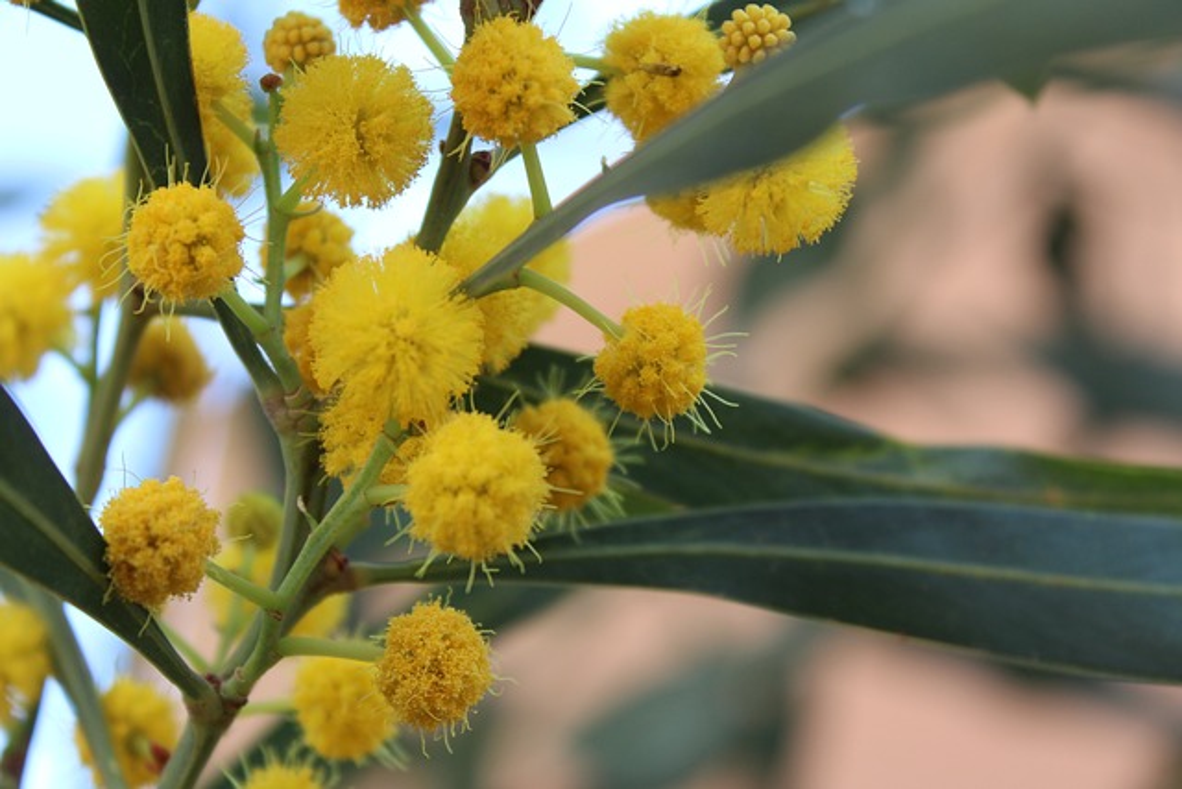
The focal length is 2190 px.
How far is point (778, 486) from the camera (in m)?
0.20
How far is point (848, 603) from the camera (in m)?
0.17
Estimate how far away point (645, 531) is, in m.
0.18
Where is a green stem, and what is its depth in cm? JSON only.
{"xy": [305, 571], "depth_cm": 15.9}
